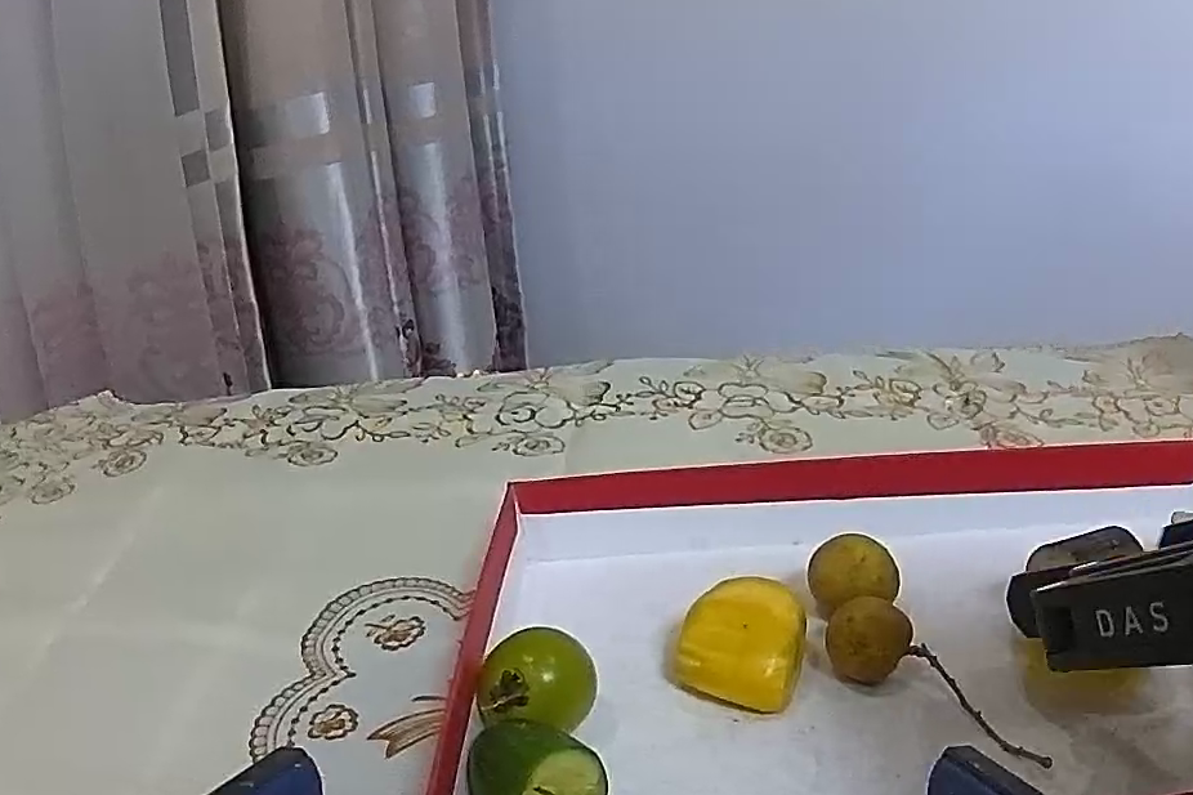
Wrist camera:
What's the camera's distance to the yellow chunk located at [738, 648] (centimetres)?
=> 28.7 cm
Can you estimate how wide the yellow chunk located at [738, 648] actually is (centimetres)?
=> 3.9 cm
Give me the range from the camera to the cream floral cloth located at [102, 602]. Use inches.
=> 14.8 in
